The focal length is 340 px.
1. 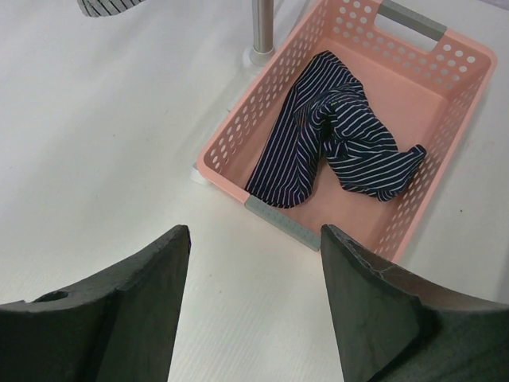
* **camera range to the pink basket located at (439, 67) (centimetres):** 41.9
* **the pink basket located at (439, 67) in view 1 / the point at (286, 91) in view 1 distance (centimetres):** 18.9
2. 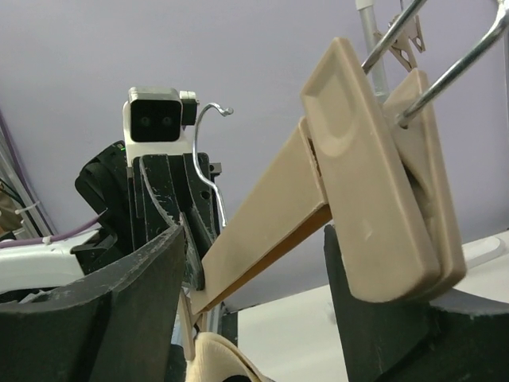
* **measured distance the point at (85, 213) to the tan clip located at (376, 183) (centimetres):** 78.2
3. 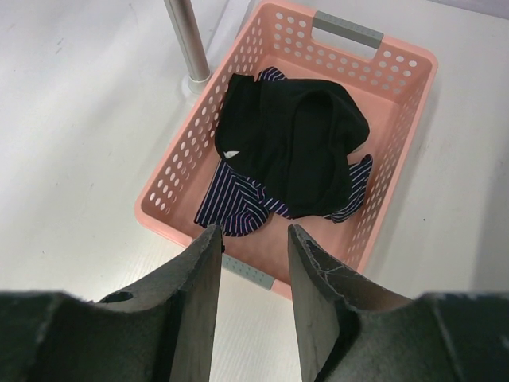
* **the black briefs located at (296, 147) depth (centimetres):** 28.7
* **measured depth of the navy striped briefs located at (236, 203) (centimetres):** 37.6
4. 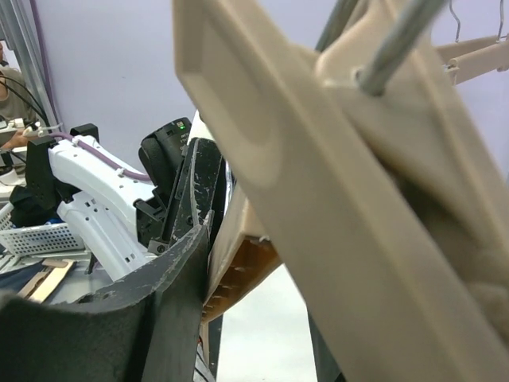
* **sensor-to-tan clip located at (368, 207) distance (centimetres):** 4.8
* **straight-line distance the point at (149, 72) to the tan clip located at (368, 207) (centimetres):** 73.3
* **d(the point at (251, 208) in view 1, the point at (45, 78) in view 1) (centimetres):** 35.1
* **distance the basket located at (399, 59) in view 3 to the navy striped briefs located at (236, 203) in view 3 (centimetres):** 24.1
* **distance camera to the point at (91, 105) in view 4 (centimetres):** 73.3
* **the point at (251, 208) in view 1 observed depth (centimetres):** 32.0
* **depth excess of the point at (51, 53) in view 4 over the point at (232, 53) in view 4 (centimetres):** 63.5
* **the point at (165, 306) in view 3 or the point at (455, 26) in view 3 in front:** point at (165, 306) in view 3
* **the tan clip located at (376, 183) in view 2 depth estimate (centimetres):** 6.8
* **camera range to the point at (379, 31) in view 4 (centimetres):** 5.4
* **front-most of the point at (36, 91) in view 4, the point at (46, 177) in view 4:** point at (46, 177) in view 4
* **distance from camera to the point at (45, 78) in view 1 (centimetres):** 45.9
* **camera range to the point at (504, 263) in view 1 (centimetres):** 38.2
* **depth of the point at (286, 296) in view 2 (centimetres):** 82.7
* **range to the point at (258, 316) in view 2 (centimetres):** 71.9
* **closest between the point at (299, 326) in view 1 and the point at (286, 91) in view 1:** point at (299, 326) in view 1
